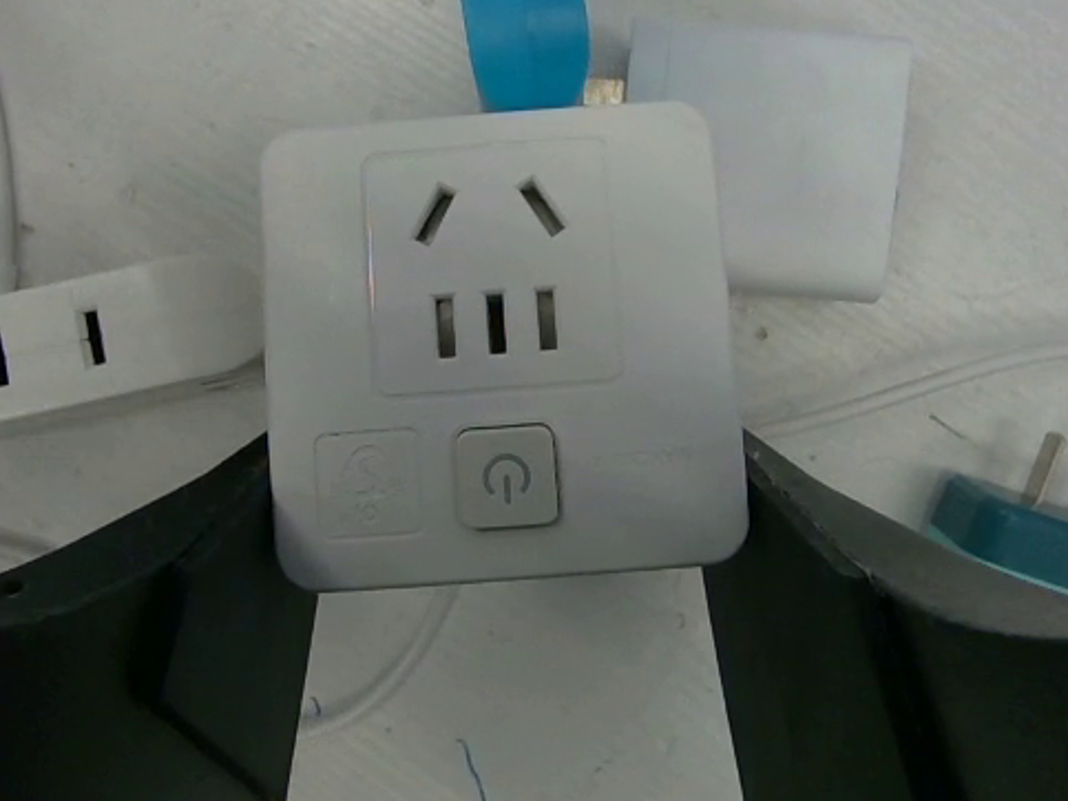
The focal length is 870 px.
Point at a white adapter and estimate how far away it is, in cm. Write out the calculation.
Position in the image: (803, 149)
Edge pixels: (751, 292), (772, 29)
Span in the image = √((772 − 751)² + (292 − 29)²) = 264 px
Physical span ≈ 5.4 cm
Distance = focal length × physical span ÷ span in the image = 870 × 5.4 ÷ 264 = 17.8 cm
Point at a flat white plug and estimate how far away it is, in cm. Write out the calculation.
Position in the image: (63, 348)
Edge pixels: (56, 284), (83, 405)
Span in the image = √((83 − 56)² + (405 − 284)²) = 124 px
Physical span ≈ 1.6 cm
Distance = focal length × physical span ÷ span in the image = 870 × 1.6 ÷ 124 = 11.2 cm
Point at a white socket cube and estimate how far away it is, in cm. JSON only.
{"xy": [494, 337], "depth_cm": 10.7}
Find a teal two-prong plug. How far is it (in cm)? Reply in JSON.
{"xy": [1046, 536], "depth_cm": 17.6}
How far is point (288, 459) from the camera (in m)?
0.11
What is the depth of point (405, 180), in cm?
10.8
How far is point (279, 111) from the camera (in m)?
0.21
